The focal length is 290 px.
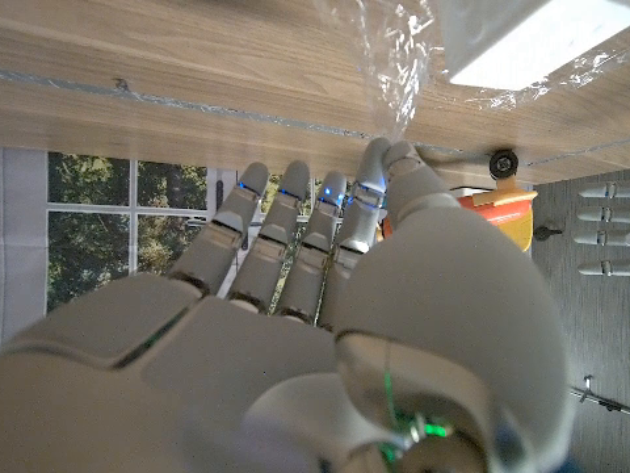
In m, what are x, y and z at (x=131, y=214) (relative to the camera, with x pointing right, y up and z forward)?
(-0.317, 0.034, 0.535)

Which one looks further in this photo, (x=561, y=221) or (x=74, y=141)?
(x=561, y=221)

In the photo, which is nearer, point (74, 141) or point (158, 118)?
point (158, 118)

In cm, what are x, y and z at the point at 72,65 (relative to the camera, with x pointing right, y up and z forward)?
(-19.8, 12.9, 25.9)

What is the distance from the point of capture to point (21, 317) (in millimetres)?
480

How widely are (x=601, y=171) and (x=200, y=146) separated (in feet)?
2.51

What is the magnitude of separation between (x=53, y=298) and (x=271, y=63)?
1.658 ft

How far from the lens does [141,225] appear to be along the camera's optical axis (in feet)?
1.76

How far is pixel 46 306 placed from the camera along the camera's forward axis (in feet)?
1.61

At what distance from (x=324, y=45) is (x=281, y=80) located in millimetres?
62

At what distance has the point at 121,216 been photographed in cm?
52.9

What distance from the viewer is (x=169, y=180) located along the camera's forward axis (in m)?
0.56

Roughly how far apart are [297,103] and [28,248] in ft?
1.59

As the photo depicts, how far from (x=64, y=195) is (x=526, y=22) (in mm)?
627

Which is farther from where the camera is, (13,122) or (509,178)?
(509,178)

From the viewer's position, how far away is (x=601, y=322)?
4.764ft

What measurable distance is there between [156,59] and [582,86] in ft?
1.24

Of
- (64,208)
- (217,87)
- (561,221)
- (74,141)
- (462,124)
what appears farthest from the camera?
(561,221)

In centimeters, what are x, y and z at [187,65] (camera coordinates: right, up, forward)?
(-10.4, 13.0, 25.3)

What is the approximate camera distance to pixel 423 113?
32.6cm

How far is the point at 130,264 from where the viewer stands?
0.53 metres

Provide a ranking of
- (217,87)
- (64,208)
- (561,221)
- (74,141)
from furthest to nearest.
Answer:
(561,221), (64,208), (74,141), (217,87)

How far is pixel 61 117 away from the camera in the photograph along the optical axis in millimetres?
364
